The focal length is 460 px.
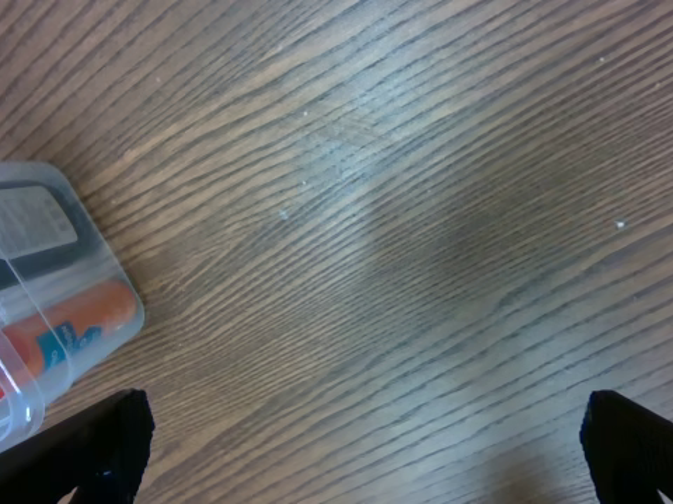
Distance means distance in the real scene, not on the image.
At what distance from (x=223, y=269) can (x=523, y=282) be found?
0.537 ft

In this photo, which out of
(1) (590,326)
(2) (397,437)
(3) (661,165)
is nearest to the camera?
(3) (661,165)

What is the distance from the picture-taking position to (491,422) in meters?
0.252

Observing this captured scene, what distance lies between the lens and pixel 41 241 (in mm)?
230

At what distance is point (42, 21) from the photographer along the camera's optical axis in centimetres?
24.8

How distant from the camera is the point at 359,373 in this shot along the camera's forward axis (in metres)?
0.261

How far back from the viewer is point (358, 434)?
0.890 feet

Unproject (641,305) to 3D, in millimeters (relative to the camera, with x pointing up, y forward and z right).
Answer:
(-27, 220, 154)

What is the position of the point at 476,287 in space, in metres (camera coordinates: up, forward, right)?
(-0.019, 0.235, 0.073)

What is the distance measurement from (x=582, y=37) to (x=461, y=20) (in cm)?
5.5

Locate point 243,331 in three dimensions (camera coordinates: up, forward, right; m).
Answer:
(-0.046, 0.269, -0.054)

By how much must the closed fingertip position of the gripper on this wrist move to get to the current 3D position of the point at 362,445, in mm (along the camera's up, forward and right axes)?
(-82, 178, 11)

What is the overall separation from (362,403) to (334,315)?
0.057 m

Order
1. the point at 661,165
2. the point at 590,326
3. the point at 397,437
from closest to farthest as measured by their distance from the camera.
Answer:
the point at 661,165 < the point at 590,326 < the point at 397,437

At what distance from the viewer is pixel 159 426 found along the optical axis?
0.982 feet

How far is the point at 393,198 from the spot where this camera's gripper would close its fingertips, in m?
0.153

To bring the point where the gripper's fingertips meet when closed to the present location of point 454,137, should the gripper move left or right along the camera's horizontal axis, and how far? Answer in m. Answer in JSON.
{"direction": "right", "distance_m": 0.053}

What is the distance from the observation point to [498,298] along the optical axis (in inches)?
9.24

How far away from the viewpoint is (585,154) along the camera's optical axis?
0.209 meters

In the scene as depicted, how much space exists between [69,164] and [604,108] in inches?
11.17

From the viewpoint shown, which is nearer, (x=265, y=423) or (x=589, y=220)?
(x=589, y=220)

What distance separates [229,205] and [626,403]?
211 millimetres

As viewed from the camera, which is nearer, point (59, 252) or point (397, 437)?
point (59, 252)

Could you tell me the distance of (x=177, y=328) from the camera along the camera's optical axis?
0.278 meters

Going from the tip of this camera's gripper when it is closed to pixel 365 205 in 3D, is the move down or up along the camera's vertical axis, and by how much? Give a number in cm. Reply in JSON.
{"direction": "up", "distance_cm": 5.9}

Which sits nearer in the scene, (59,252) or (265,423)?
(59,252)

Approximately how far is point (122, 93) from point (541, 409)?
0.286 metres
